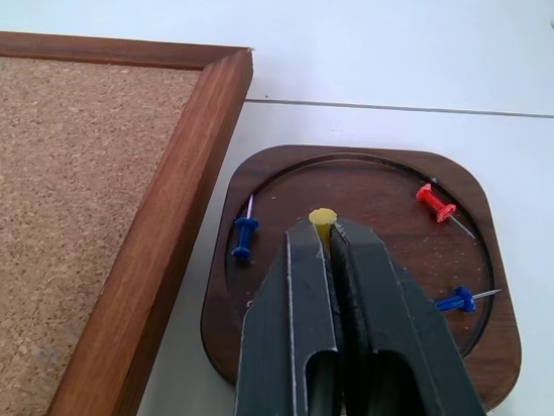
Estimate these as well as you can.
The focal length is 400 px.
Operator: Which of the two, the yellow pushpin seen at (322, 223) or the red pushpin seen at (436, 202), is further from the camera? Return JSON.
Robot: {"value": "red pushpin"}
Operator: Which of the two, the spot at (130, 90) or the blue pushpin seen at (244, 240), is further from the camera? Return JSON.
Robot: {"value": "spot at (130, 90)"}
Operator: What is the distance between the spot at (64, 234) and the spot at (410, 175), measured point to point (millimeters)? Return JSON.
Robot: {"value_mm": 126}
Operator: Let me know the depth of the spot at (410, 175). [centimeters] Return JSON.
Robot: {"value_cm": 15.0}
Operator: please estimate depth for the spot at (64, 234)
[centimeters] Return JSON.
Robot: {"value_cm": 13.4}
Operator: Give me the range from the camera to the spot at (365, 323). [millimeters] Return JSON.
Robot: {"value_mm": 61}
